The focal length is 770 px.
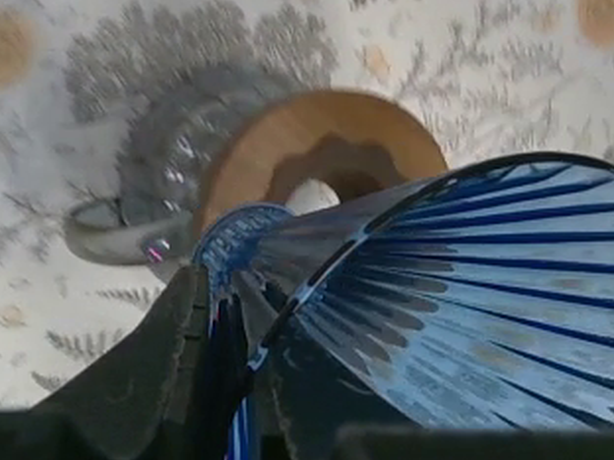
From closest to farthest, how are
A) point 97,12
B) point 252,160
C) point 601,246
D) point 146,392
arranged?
1. point 146,392
2. point 601,246
3. point 252,160
4. point 97,12

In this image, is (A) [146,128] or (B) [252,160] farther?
(A) [146,128]

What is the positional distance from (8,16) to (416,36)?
0.658 feet

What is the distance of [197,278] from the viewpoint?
0.432ft

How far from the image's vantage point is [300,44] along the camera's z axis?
366 mm

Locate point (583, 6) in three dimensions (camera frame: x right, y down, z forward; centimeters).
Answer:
(15.4, -12.6, 43.8)

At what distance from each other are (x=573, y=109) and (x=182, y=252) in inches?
10.61

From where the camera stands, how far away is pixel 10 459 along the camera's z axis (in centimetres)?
4.0

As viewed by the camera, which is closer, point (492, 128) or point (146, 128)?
point (146, 128)

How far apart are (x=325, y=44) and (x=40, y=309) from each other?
18.3 centimetres

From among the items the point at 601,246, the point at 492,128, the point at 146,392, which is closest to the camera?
the point at 146,392

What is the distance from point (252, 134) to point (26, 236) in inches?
5.31

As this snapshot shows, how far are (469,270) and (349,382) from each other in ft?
0.189

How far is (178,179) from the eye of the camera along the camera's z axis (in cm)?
35.2

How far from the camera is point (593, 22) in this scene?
0.443 meters

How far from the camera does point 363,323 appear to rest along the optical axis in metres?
0.151

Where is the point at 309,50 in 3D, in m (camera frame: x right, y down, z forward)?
(0.001, -0.087, 0.369)

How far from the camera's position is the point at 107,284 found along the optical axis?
1.141 ft

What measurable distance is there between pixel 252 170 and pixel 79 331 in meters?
0.145

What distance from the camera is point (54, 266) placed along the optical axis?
0.335 meters

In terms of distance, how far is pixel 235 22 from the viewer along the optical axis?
350 millimetres

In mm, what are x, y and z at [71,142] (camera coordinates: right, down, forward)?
(-103, -38, 327)

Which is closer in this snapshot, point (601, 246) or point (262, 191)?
point (601, 246)
